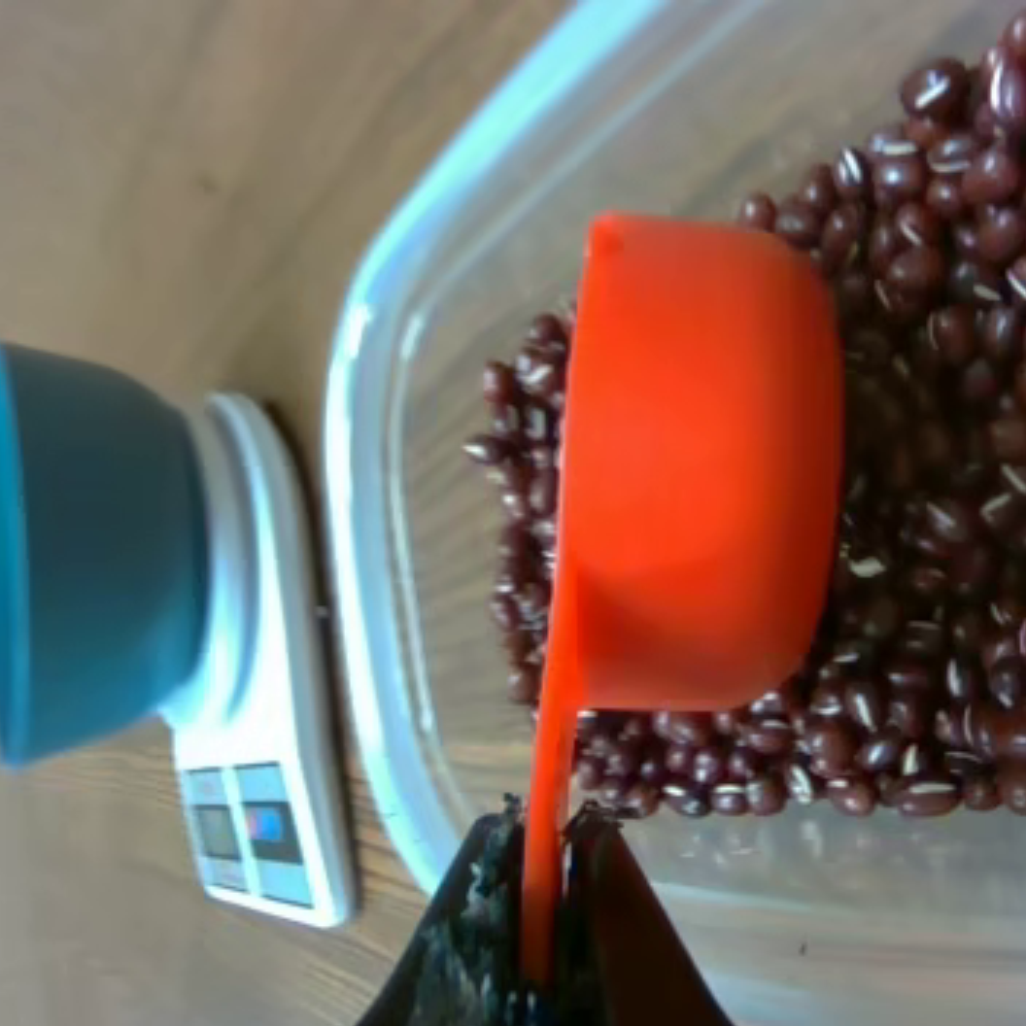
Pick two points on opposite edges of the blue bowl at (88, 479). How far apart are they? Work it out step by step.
Physical size ≈ 13.9 cm
Edge pixels: (82, 361), (99, 737)
Size in pixels = sqrt((99 - 82)^2 + (737 - 361)^2) = 376 px
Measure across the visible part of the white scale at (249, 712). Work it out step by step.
Physical size ≈ 20.7 cm
Edge pixels: (207, 404), (273, 913)
Size in pixels = sqrt((273 - 207)^2 + (913 - 404)^2) = 513 px
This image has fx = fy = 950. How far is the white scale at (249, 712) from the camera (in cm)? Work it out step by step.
Distance from the camera = focal length * physical size / size in pixels = 950 * 20.7 / 513 = 38.3 cm
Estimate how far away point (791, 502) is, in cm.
9.5
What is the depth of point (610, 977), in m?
0.062
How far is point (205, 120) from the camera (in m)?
0.490
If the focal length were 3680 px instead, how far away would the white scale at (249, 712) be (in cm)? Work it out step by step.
Distance from the camera = focal length * physical size / size in pixels = 3680 * 20.7 / 513 = 148.5 cm
